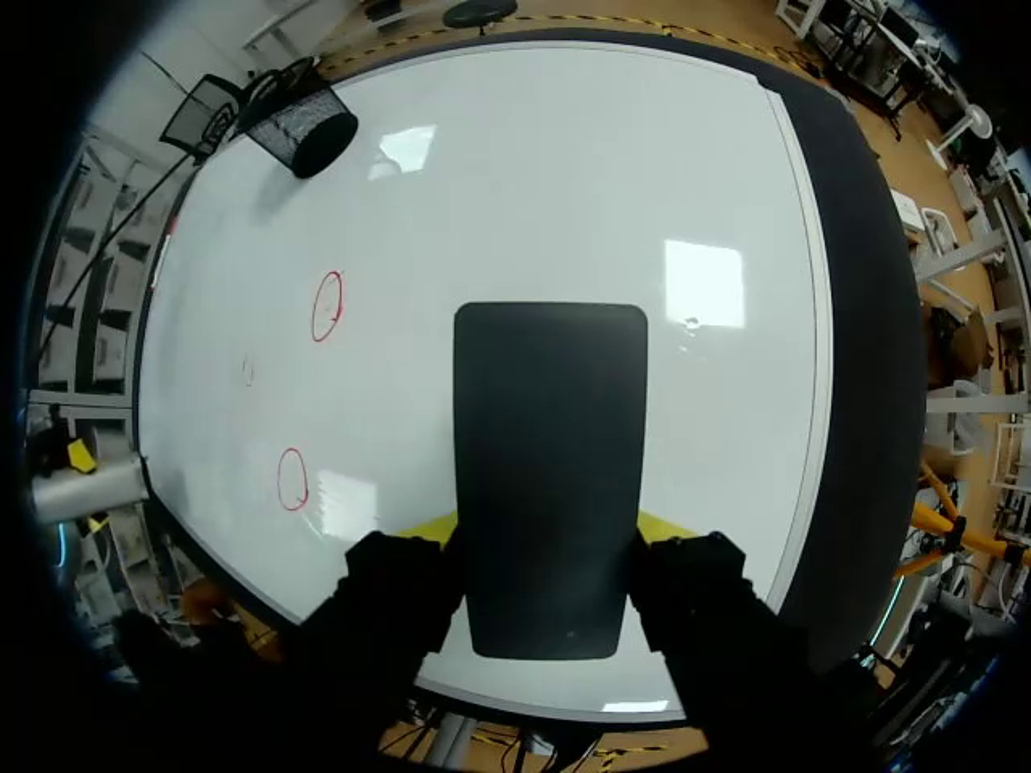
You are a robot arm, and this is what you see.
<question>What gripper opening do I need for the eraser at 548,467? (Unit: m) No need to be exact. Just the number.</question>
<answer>0.05</answer>
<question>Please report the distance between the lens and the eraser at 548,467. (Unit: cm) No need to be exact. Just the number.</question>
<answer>8</answer>
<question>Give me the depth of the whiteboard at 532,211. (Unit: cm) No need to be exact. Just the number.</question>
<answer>19</answer>
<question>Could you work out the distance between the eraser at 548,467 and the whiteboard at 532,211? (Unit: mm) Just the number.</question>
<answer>166</answer>
